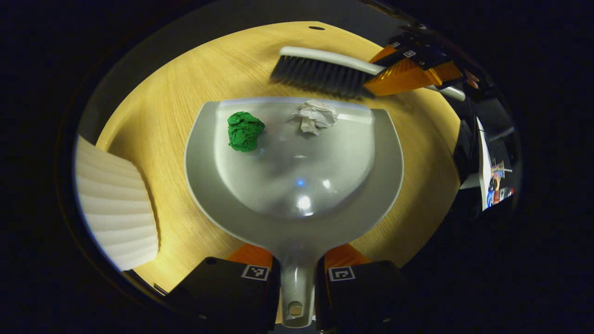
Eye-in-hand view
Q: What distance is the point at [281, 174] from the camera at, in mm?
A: The depth is 151mm.
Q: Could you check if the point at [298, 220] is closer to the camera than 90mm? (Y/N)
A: N
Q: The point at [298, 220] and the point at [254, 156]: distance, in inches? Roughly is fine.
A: 3in or so.
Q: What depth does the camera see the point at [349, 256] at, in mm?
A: Around 82mm.
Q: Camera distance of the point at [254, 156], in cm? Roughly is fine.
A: Its depth is about 15cm.
